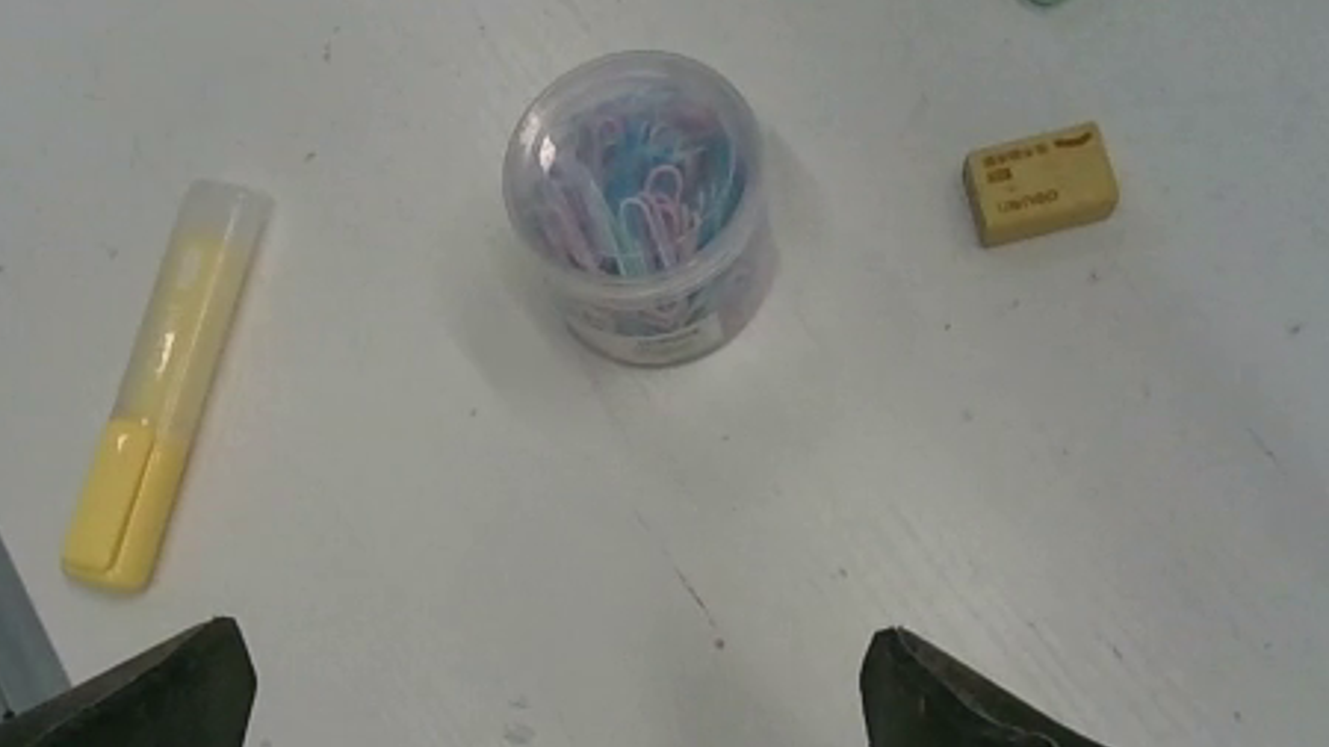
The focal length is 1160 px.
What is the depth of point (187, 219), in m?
0.33
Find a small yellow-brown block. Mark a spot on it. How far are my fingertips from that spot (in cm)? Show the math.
Where the fingertips would meet: at (554, 657), depth ≈ 14.9 cm
Small yellow-brown block: at (1046, 184), depth ≈ 28.2 cm
Ahead = object depth - fingertip depth = 28.2 - 14.9 = 13.3 cm
Right of the fingertips ≈ 11.5 cm
Down from the fingertips ≈ -10.1 cm
Total distance = sqrt(ahead^2 + right^2 + down^2) = sqrt(13.3^2 + 11.5^2 + (-10.1)^2) = 20.3 cm
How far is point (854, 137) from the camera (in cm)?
30.6
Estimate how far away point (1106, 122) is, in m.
0.29
